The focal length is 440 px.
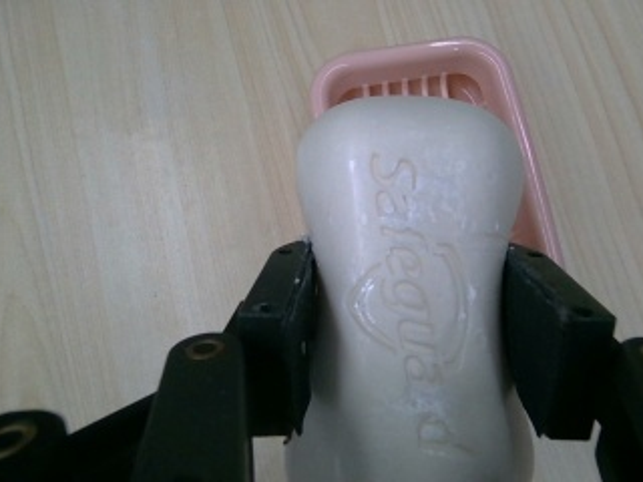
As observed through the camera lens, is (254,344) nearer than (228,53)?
Yes

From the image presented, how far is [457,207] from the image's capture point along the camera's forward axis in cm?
7.8

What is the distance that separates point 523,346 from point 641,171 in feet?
0.571

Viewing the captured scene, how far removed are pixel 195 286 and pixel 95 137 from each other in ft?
0.287

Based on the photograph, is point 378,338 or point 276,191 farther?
point 276,191

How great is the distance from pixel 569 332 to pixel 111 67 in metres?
0.234

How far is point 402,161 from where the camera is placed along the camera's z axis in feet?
0.261

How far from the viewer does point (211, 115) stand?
0.214 metres

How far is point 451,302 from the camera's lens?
0.077m

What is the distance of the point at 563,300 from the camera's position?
0.218 feet

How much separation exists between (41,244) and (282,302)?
0.590ft

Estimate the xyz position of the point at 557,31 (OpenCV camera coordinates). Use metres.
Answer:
(0.120, -0.107, 0.211)

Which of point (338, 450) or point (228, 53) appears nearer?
point (338, 450)

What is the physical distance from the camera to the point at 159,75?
22.0cm

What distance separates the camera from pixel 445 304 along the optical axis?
0.077m

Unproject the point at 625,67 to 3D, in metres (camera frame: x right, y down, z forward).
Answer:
(0.153, -0.087, 0.204)

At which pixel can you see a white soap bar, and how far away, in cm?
[410,272], 7.7 cm

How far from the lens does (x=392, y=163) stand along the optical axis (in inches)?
3.14
